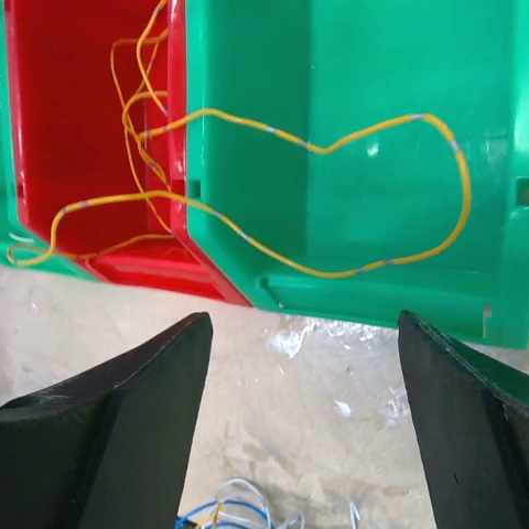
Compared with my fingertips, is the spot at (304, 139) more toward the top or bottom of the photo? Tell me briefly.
The spot at (304, 139) is closer to the top edge than the fingertips.

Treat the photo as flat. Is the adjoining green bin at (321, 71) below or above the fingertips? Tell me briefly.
In the photo, the adjoining green bin at (321, 71) is above the fingertips.

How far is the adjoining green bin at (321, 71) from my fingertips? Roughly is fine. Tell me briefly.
About 132 mm from the adjoining green bin at (321, 71).

